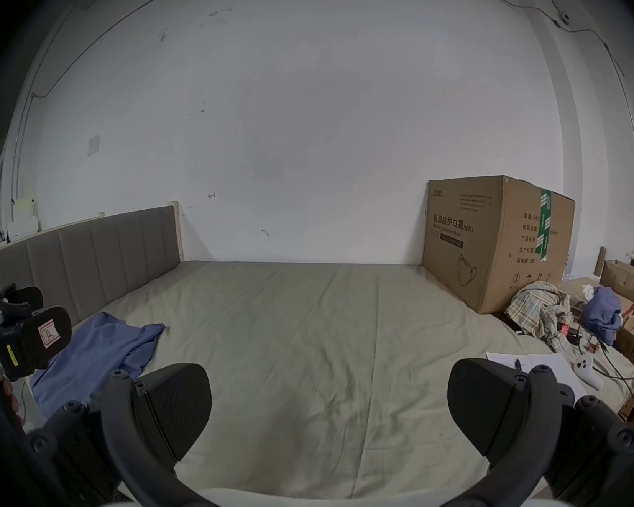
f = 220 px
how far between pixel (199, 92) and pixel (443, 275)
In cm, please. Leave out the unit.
176.1
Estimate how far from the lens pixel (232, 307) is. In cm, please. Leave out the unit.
70.5
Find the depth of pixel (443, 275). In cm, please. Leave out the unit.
92.8
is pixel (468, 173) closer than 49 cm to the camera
no
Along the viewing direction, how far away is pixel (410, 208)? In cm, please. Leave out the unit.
112.8
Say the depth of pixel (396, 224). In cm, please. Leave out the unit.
115.9
